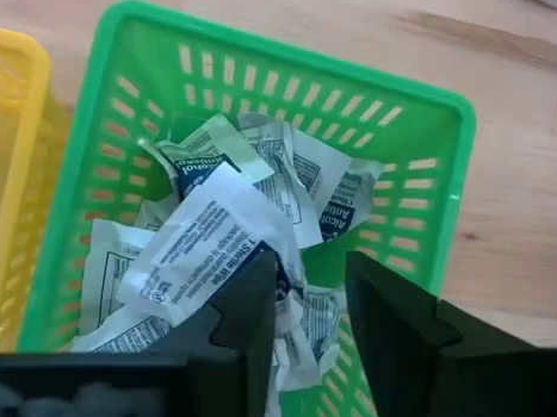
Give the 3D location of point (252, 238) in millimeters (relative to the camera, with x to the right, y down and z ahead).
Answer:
(-7, 9, 109)

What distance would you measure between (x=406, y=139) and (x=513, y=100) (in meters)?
0.084

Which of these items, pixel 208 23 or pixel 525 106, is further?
pixel 525 106

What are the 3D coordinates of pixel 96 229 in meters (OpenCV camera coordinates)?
(-0.056, 0.006, 0.120)

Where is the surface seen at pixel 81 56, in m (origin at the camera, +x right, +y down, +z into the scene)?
(-0.082, -0.064, 0.161)

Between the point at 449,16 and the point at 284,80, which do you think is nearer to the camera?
the point at 284,80

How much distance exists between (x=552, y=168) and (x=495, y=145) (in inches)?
1.28

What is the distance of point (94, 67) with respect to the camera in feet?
0.347

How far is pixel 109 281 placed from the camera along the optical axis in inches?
4.79

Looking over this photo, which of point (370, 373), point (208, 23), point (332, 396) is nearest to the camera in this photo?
point (370, 373)

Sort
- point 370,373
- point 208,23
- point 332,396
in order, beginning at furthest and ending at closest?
point 332,396
point 208,23
point 370,373

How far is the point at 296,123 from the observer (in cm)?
15.5

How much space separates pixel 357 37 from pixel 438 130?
73 mm

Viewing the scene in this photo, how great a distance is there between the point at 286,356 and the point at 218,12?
14.2cm

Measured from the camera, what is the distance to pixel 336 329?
148 millimetres

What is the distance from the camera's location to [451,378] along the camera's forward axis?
0.187ft

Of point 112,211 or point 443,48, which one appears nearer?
point 112,211

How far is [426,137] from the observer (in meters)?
0.131

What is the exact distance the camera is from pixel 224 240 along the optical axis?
0.109 m

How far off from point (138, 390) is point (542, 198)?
0.208 m

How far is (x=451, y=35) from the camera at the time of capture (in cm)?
17.9

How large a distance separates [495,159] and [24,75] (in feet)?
0.634

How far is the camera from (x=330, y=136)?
0.160 metres
